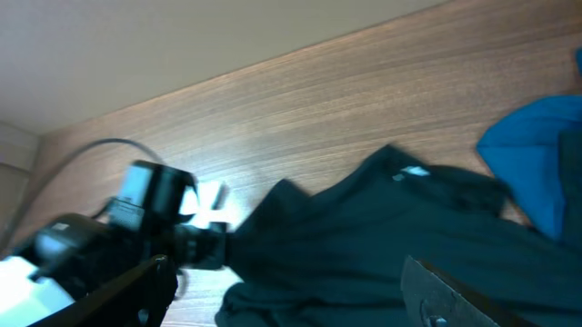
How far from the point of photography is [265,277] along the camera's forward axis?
463mm

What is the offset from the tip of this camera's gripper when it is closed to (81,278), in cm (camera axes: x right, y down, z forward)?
(-17.0, 6.1, 14.6)

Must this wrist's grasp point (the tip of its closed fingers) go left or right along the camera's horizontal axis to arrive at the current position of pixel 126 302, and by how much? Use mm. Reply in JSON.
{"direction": "left", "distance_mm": 38}

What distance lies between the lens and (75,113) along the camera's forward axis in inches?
30.42

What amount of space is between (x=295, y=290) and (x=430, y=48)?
45.5 centimetres

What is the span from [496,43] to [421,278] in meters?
0.526

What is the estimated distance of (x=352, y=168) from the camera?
481mm

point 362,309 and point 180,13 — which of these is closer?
point 362,309

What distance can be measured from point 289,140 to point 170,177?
261mm

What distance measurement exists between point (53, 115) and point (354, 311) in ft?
2.874

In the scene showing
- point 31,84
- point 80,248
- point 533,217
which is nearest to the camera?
point 80,248

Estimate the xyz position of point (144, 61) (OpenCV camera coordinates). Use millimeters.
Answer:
(-300, -211, 610)

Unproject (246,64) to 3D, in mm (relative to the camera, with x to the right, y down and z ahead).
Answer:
(-89, -213, 637)

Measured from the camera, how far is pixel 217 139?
60.9 centimetres

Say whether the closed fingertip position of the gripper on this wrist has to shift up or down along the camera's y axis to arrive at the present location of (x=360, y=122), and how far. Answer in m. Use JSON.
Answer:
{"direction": "up", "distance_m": 0.104}

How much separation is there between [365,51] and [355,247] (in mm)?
353

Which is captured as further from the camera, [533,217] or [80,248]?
[533,217]

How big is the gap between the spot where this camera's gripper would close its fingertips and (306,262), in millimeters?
381

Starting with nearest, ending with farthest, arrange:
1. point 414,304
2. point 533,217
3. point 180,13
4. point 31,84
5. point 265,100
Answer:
point 414,304 < point 533,217 < point 180,13 < point 265,100 < point 31,84

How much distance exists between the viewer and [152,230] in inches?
12.12

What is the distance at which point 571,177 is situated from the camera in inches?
13.48

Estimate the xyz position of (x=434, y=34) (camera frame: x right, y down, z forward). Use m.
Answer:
(0.252, -0.222, 0.505)

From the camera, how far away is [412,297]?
0.089 meters

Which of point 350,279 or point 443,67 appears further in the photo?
point 443,67

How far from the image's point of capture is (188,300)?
1.679ft

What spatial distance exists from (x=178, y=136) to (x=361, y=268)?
0.468 meters

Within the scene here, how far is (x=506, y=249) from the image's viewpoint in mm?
363
